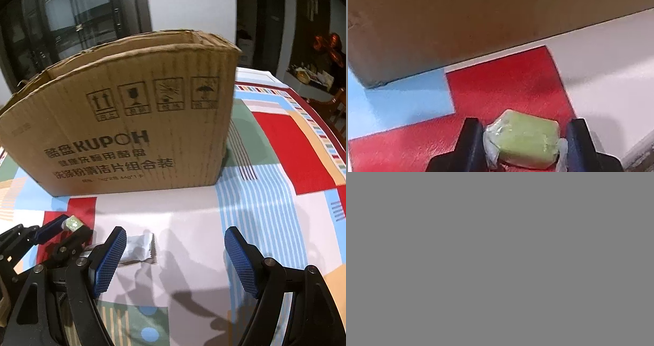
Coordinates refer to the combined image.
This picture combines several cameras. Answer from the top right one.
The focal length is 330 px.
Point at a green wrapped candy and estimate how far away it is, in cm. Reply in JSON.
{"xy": [522, 142], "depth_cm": 11.3}
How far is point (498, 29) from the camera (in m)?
0.13
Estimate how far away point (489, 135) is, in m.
0.12
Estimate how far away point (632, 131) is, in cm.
12.8
